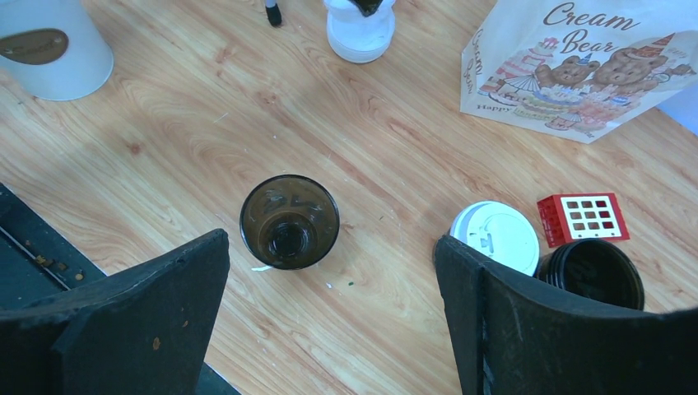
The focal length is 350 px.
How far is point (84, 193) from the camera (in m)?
0.385
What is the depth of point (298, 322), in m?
0.379
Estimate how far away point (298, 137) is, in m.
0.451
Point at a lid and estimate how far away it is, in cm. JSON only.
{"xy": [490, 226], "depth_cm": 34.2}
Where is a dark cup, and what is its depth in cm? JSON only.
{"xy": [289, 214], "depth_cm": 39.5}
